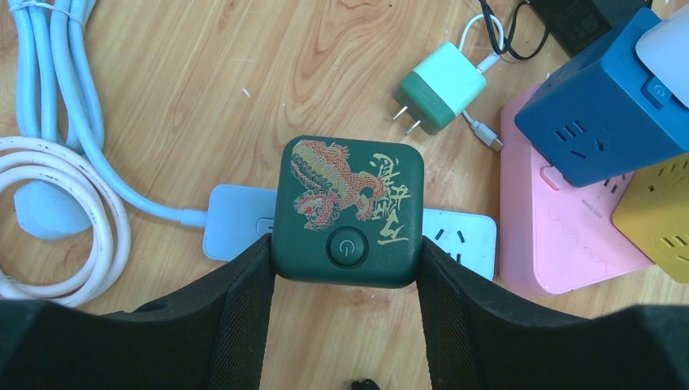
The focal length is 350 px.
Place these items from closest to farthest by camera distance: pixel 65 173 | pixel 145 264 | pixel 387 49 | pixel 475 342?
1. pixel 475 342
2. pixel 65 173
3. pixel 145 264
4. pixel 387 49

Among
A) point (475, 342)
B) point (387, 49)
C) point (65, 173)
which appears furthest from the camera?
point (387, 49)

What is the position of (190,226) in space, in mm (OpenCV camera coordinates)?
(-97, 17, 212)

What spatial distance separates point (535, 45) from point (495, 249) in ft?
0.529

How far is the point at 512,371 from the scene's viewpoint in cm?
6.4

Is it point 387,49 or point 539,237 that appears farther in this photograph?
point 387,49

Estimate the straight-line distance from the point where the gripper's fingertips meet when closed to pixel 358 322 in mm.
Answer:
102

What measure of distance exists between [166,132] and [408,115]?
6.40 inches

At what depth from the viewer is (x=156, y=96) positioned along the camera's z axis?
230 millimetres

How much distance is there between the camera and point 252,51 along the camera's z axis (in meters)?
0.239

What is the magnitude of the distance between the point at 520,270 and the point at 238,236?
162mm

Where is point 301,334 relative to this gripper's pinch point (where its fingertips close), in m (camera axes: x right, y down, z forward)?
(-0.031, 0.069, 0.076)

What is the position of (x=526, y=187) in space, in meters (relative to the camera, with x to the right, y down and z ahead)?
(0.105, -0.007, 0.208)

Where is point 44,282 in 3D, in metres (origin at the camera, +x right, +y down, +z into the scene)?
(-0.187, 0.051, 0.212)

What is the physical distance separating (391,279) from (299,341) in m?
0.126

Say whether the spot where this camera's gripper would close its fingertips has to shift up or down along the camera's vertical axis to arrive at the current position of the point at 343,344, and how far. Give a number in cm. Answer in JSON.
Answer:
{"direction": "down", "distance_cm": 7.7}

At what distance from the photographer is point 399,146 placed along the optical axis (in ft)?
0.452

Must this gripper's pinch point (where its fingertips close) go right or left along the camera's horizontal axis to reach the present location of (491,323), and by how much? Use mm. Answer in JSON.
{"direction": "right", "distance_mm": 30}

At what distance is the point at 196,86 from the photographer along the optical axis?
233mm

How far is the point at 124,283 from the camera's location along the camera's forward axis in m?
0.217

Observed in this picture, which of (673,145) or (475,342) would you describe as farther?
(673,145)

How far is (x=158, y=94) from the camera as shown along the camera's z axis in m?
0.230

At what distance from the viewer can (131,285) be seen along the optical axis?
217mm

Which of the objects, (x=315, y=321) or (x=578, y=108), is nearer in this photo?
(x=578, y=108)

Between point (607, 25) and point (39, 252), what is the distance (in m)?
0.390

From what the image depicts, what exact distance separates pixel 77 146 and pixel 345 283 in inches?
7.41

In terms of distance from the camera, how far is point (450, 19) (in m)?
0.256
